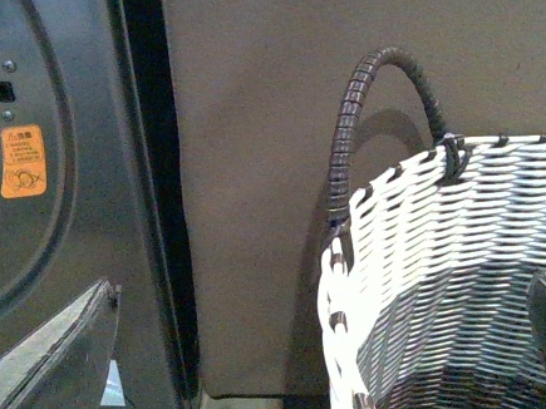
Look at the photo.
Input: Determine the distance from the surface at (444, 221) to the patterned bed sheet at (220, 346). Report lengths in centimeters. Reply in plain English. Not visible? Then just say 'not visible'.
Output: not visible
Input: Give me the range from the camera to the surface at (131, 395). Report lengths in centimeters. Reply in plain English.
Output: The camera sees the surface at (131, 395) at a depth of 47.5 centimetres.
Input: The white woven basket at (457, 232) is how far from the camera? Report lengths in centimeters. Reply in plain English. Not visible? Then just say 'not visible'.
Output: From the viewpoint of this photo, the white woven basket at (457, 232) is 32.9 centimetres away.
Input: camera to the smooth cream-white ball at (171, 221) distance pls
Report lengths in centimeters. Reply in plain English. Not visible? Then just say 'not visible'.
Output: not visible
